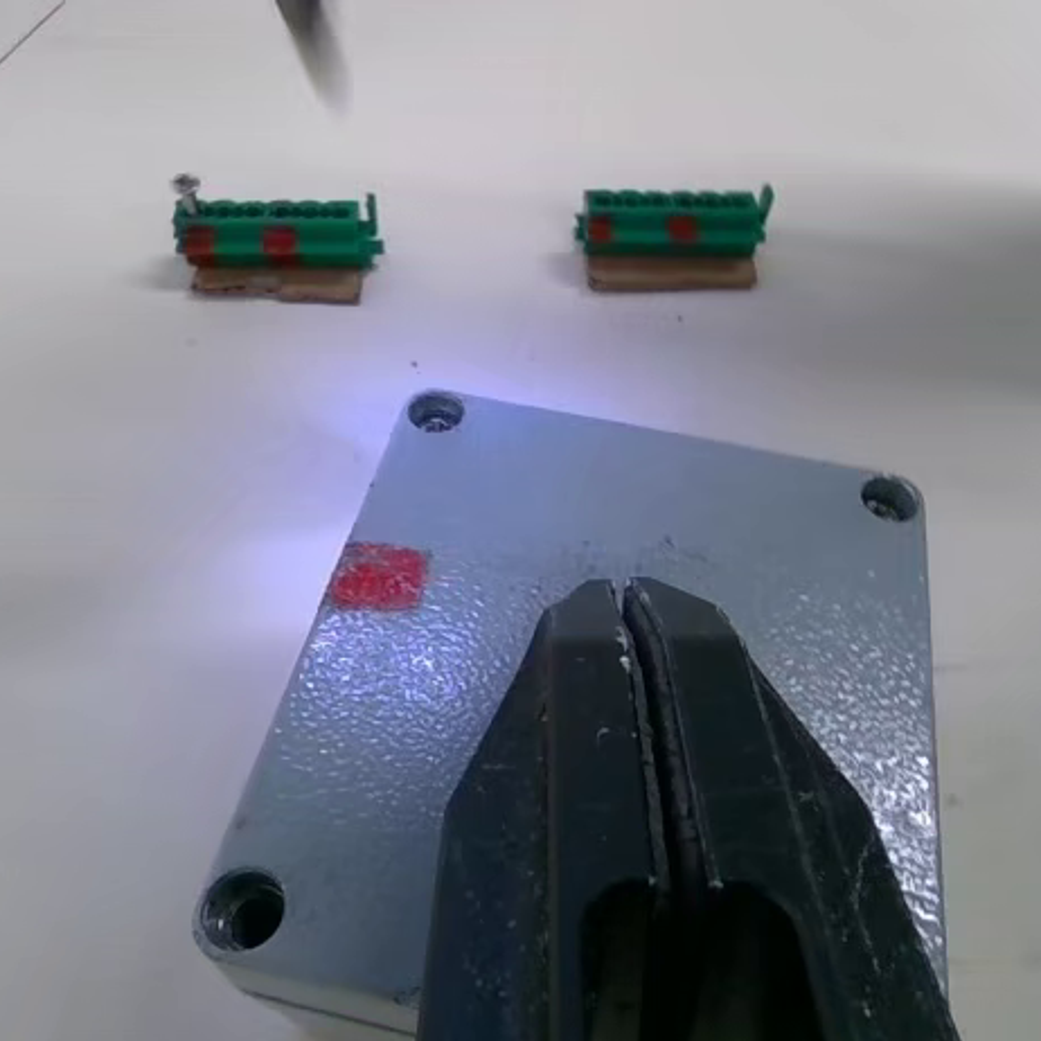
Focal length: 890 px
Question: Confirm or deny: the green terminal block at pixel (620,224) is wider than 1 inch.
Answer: no

